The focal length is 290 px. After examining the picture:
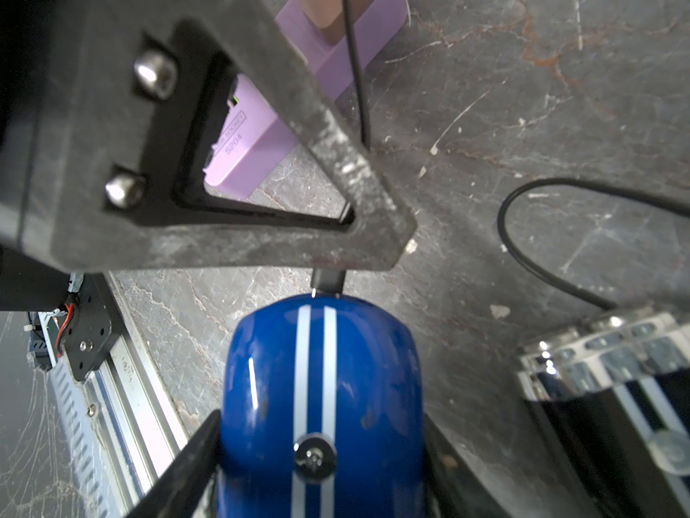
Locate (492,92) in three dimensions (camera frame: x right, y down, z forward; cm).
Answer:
(7.6, -8.1, 15.7)

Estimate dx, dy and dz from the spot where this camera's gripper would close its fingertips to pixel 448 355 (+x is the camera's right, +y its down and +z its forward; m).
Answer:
(0.057, -0.007, 0.051)

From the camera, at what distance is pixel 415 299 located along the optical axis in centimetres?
15.6

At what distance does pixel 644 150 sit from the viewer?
130 millimetres

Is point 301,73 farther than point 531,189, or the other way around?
point 531,189

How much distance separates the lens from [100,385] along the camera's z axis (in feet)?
0.799

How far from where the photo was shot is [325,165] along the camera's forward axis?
6.3 centimetres

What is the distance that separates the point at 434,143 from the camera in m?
0.164

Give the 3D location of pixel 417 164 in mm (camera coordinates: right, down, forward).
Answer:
(40, -49, 166)

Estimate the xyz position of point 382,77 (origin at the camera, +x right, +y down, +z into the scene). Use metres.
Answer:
(0.022, -0.105, 0.183)

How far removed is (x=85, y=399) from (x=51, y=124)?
12.46 inches

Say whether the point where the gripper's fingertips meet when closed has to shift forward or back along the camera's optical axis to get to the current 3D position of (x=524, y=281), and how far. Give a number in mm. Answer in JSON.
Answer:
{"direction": "forward", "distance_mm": 44}

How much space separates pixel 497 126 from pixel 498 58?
3.5cm

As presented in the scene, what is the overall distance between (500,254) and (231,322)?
6.71 inches

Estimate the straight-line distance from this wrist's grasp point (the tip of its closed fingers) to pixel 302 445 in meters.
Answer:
0.030

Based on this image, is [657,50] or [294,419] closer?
[294,419]

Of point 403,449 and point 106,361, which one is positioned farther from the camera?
point 106,361

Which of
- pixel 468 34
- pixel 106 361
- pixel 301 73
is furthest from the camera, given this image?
pixel 106 361

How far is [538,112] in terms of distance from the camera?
14.7 centimetres

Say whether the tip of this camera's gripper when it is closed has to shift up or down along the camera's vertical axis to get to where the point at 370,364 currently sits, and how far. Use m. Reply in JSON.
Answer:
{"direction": "up", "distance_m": 0.026}

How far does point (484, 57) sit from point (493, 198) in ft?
0.241

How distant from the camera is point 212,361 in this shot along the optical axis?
0.661ft

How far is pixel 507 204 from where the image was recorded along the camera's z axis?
0.146 m

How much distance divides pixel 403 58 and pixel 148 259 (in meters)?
0.183

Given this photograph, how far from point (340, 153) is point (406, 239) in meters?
0.027

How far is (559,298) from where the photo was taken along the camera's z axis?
5.23 inches

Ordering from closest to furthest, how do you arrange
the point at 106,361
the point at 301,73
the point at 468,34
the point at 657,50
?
the point at 301,73 < the point at 657,50 < the point at 468,34 < the point at 106,361
